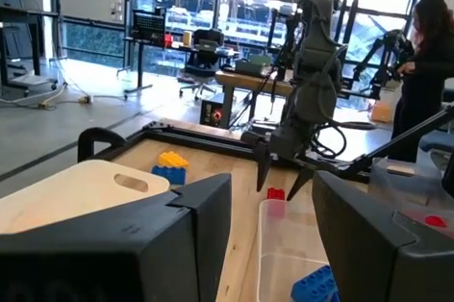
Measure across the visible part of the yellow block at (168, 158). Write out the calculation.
True size ≈ 5.8 cm
Opposite edges: (159, 158), (186, 160)
Size in pixels = √((186 - 159)² + (160 - 158)²) = 27 px
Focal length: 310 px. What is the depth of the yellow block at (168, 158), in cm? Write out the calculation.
Distance = focal length · true size / size in pixels = 310 · 5.8 / 27 = 66.6 cm
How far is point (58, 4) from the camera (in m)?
4.262
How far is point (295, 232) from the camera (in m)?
0.507
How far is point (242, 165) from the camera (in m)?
0.722
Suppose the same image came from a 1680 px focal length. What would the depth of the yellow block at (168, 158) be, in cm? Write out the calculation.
Distance = focal length · true size / size in pixels = 1680 · 5.8 / 27 = 360.9 cm
